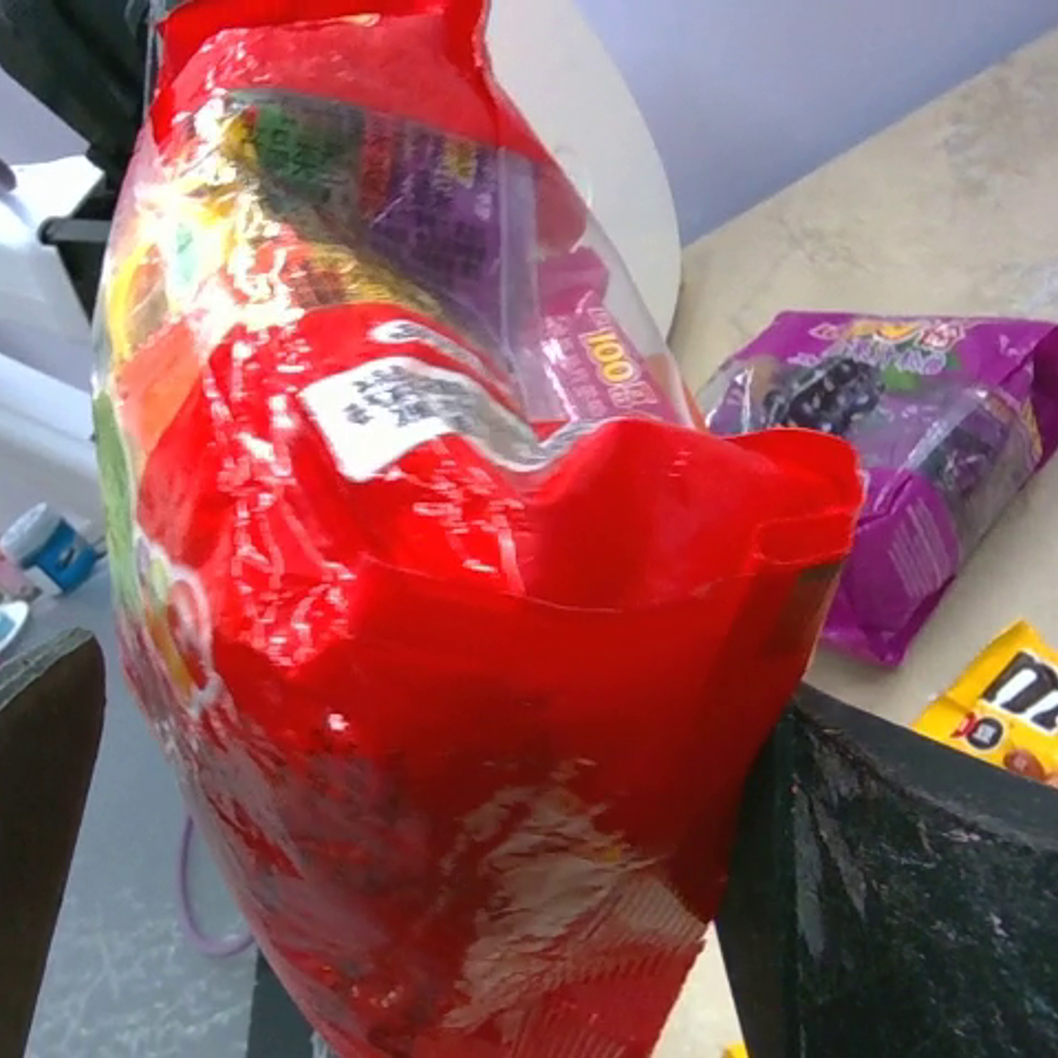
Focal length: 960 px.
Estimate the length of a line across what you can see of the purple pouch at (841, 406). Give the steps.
Physical size ≈ 13.8 cm
Edges: (752, 341), (995, 520)
Apparent size = √((995 − 752)² + (520 − 341)²) = 302 px
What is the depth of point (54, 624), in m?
0.908
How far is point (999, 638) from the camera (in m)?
0.349
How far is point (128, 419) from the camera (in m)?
0.119
